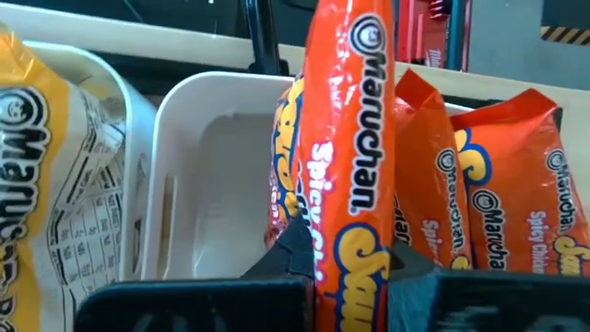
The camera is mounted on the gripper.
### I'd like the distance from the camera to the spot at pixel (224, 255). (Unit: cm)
about 25.0 cm

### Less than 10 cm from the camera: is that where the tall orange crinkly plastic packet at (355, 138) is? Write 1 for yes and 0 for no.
1

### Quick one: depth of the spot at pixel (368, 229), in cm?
about 5.9 cm

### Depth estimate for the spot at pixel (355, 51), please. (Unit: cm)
about 6.1 cm

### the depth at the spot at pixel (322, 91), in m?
about 0.065 m

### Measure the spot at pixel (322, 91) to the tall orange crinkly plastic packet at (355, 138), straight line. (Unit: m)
about 0.014 m

